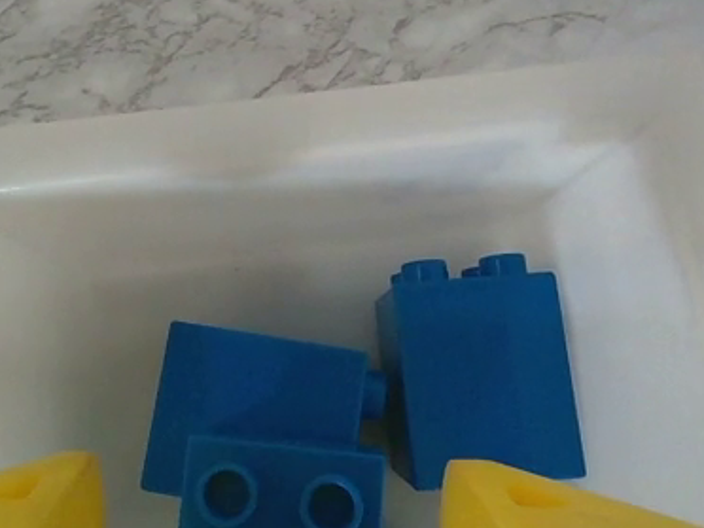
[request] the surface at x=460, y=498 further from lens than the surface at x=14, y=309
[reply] no
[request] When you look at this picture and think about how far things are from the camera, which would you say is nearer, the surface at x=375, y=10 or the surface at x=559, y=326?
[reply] the surface at x=559, y=326
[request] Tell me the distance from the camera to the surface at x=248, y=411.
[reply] 141 mm
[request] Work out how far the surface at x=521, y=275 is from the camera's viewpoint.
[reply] 149 mm
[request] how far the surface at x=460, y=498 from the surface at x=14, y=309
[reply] 80 mm
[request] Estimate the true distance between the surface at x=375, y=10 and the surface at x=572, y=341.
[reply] 99 mm
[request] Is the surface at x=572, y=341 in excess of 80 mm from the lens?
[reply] yes
